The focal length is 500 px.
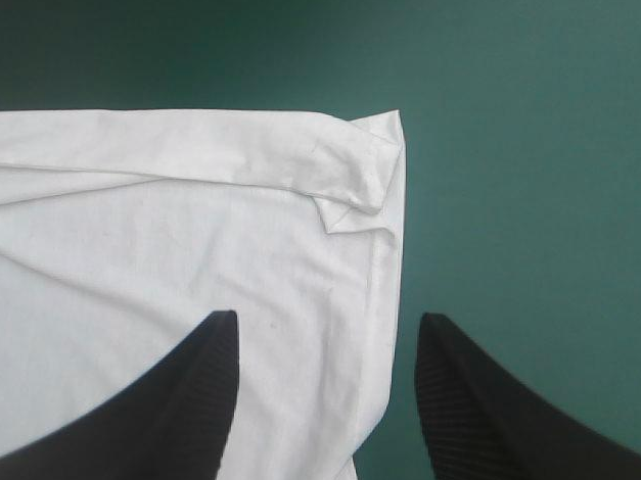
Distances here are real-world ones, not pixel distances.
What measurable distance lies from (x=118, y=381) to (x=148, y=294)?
0.210ft

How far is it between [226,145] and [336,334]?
0.540 feet

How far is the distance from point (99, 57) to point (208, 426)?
39.3 centimetres

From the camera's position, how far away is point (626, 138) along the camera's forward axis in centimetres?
35.9

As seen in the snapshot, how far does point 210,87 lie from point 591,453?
38.1 cm

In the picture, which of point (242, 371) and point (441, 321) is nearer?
point (441, 321)

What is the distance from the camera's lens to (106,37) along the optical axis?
40.9 centimetres

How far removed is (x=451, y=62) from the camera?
14.94 inches

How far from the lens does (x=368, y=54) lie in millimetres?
387

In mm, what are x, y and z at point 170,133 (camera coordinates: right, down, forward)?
(-118, -84, 394)

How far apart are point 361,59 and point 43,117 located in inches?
10.12

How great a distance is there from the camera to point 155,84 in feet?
1.313

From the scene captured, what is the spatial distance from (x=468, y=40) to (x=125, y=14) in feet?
0.908

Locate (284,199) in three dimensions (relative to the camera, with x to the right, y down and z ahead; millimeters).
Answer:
(-27, -30, 376)

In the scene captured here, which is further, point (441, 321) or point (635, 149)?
point (635, 149)

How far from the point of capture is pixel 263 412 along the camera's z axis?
1.176ft

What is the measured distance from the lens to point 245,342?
365mm

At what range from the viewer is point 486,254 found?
35.9 cm

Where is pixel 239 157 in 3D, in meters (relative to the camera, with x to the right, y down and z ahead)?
(-0.062, -0.063, 0.383)

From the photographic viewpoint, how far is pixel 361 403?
35.4cm
